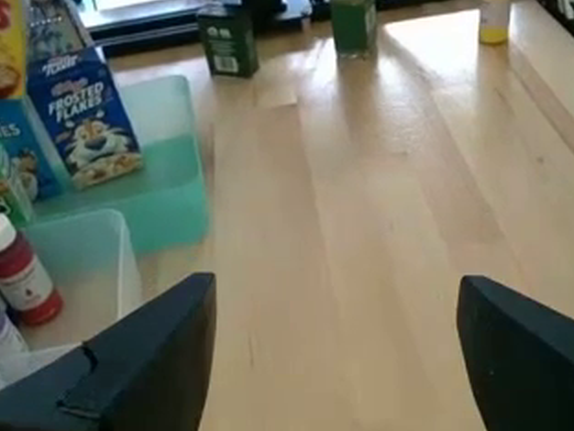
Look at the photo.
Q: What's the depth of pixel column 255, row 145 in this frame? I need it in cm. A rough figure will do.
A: 61 centimeters.
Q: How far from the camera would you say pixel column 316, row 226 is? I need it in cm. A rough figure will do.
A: 51 centimeters.
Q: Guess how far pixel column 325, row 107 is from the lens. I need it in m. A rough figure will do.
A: 0.64 meters.
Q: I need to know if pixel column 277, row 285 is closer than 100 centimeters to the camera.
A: Yes.
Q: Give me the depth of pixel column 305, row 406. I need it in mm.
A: 392 millimeters.
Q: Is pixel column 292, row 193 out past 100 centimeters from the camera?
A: No.
